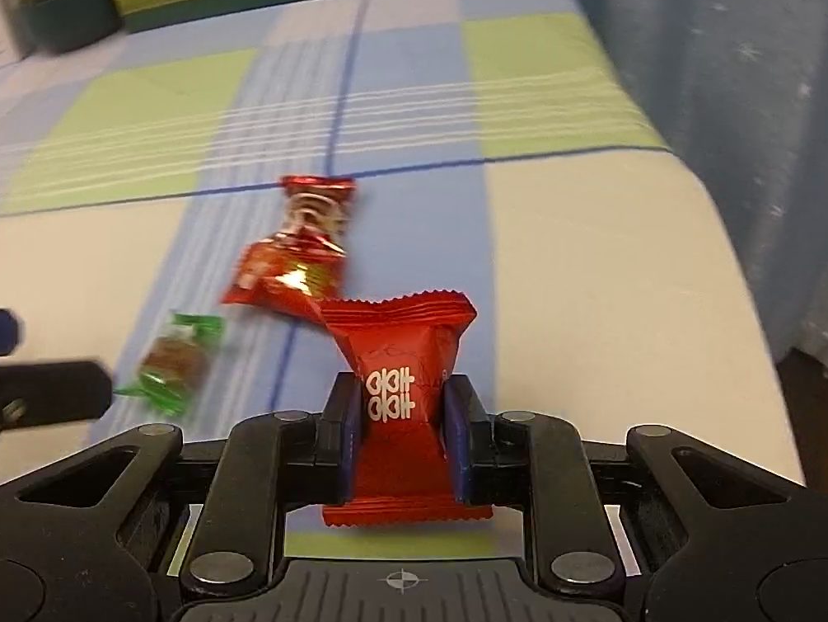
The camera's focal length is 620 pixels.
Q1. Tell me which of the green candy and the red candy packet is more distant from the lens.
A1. the green candy

